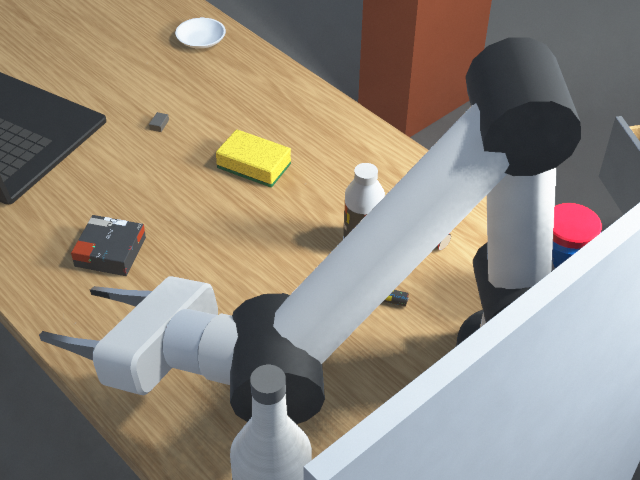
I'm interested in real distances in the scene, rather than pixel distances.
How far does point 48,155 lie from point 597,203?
1.565 m

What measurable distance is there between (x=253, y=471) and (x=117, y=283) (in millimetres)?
493

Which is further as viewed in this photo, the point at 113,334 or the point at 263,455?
the point at 113,334

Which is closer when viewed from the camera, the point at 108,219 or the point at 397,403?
the point at 397,403

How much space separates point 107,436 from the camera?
117.6cm

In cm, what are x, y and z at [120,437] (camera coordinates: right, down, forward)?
(-23.1, 22.8, 116.2)

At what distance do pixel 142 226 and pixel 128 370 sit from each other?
1.295 ft

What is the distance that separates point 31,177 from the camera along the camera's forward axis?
1451mm

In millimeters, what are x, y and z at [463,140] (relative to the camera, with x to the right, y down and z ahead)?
(134, -93, 938)

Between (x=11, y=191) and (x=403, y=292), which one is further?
(x=11, y=191)

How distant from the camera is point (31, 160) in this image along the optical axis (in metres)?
1.477

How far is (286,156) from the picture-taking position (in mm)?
1469

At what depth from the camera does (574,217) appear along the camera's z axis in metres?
1.229

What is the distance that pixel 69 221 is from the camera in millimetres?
1406

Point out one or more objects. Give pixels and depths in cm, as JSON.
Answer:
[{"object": "bowl", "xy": [200, 32], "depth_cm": 172.4}, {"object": "block", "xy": [159, 122], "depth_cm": 154.0}]

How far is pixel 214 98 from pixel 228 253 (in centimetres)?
34.3

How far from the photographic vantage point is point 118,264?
132.1 cm

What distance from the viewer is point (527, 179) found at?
0.981 metres
